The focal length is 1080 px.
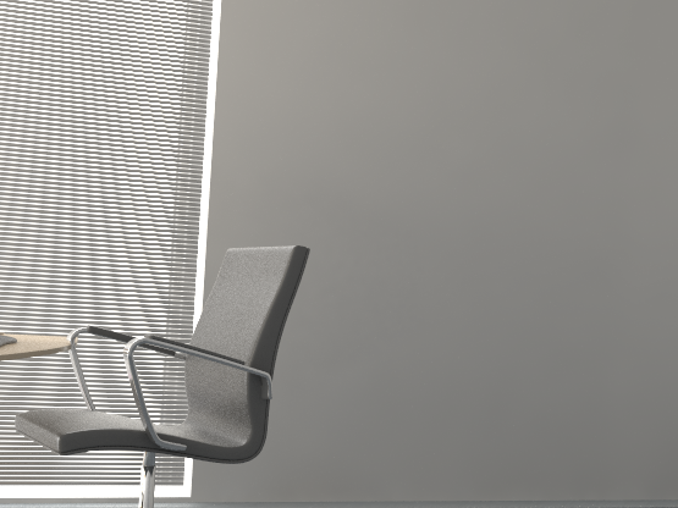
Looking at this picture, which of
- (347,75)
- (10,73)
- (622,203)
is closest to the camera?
(10,73)

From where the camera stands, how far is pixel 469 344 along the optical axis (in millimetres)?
4888

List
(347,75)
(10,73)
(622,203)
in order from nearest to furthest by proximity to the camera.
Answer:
(10,73) < (347,75) < (622,203)

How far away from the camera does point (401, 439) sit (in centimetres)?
479

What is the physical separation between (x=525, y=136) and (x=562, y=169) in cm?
24

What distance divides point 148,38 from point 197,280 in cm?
104

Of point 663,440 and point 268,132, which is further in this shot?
point 663,440

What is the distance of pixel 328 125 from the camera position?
475 cm

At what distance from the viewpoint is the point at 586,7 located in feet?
16.7

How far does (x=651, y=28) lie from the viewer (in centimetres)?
517

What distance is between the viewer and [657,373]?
5130 millimetres

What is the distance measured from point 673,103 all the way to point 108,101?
2.65 m

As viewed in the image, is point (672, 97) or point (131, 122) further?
point (672, 97)

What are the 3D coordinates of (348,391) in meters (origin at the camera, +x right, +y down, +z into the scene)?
(0.04, 0.60, 4.74)

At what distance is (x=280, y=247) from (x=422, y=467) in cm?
206

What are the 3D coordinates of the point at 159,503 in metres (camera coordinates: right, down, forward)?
(-0.74, 1.03, 4.51)

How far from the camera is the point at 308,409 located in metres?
4.69

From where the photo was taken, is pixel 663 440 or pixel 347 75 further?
pixel 663 440

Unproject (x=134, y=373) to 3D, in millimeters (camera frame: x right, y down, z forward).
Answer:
(-505, 296, 2731)

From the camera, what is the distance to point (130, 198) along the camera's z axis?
15.1ft

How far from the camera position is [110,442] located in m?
2.75

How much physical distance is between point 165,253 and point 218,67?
2.67ft

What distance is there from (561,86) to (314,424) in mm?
1943
